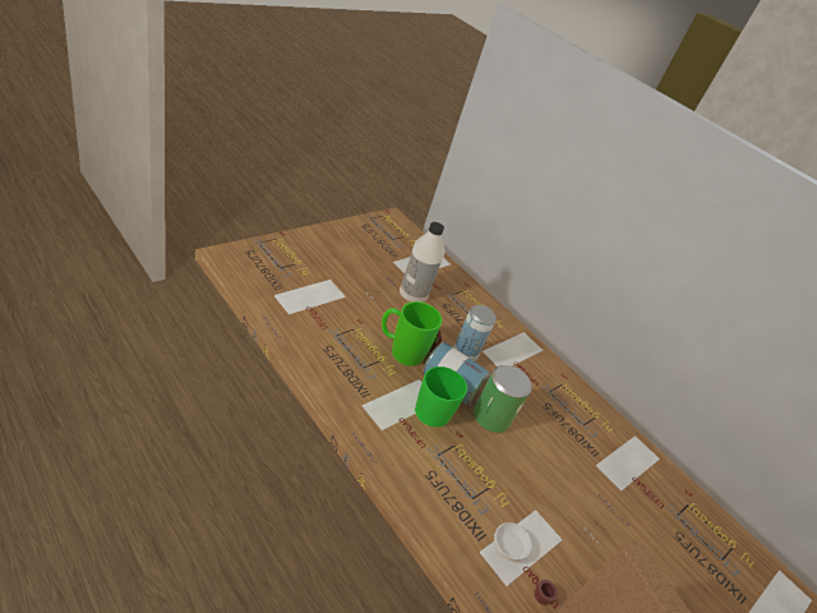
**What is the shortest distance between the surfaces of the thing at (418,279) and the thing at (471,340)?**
15.1 centimetres.

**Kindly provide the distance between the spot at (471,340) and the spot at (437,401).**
17.4 centimetres.

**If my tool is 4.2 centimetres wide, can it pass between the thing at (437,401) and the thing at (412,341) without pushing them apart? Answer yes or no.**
Yes.

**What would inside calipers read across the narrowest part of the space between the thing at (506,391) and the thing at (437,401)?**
4.0 centimetres.

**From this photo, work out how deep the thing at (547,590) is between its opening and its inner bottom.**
1.5 centimetres.

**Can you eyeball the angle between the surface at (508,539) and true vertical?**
89°.

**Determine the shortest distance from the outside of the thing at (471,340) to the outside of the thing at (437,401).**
9.5 centimetres.

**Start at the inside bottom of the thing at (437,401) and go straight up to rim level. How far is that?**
7.9 centimetres.

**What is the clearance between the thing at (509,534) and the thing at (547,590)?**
3.8 centimetres.

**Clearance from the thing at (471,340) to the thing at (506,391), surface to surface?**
8.0 centimetres.

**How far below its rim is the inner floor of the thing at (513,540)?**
1.5 centimetres.

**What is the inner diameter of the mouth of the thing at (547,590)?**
2.1 centimetres.

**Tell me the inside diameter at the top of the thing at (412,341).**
7.2 centimetres.

